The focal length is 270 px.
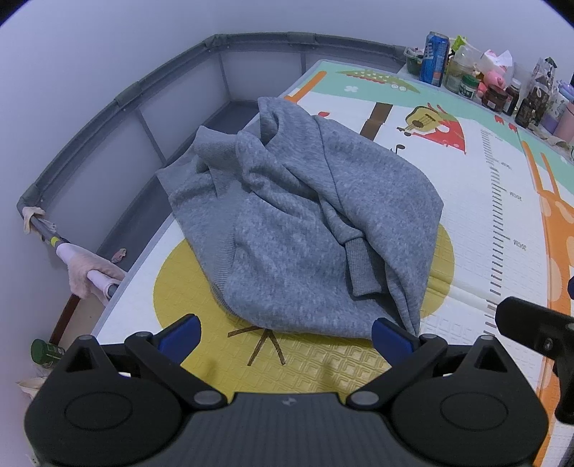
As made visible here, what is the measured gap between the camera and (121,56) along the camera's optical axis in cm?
90.8

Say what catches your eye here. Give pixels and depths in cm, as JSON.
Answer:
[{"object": "ribbed cuff", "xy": [360, 268], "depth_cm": 24.0}, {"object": "grey sweatshirt", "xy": [305, 215], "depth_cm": 25.7}, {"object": "fence rail", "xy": [119, 96], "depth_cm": 101.9}, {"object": "play mat", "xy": [466, 201], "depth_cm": 33.6}]

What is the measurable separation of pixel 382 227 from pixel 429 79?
0.631 metres

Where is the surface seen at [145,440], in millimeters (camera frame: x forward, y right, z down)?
(37, -29, 40)

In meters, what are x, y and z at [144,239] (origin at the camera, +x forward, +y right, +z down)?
(1.391, -0.850, -0.022)

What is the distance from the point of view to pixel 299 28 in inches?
47.59

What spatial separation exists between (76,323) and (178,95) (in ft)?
5.018

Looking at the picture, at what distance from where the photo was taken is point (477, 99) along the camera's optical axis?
20.37 inches

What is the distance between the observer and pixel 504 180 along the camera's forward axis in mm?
366

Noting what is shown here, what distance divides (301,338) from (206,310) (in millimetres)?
114

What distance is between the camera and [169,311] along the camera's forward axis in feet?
0.950

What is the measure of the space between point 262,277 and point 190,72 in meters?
1.765

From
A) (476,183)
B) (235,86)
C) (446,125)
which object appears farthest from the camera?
(235,86)

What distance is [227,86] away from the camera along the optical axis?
1.779 m

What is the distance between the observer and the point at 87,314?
1111mm

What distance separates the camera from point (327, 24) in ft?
3.691

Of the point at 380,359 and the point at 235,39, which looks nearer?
the point at 380,359

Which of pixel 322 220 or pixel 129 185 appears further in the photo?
pixel 129 185
